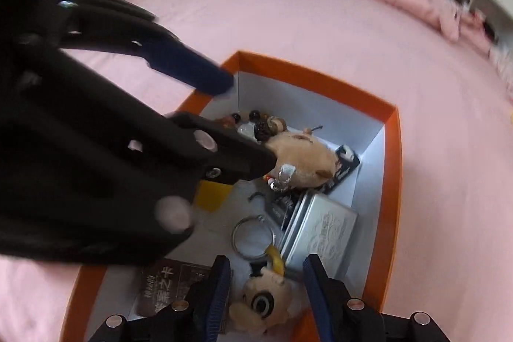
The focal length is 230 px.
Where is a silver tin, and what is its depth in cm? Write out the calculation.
Location: (321, 223)
Edges: (287, 228), (345, 250)
Span in pixels = sqrt((345 - 287)^2 + (250 - 228)^2) = 62 px
Actual span ≈ 3.5 cm
Distance = focal length * actual span / span in pixels = 230 * 3.5 / 62 = 13.0 cm
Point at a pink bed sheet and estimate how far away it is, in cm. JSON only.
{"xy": [460, 213], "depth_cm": 15.9}
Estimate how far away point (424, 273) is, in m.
0.14
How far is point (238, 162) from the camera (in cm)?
7.3
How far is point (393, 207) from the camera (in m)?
0.10
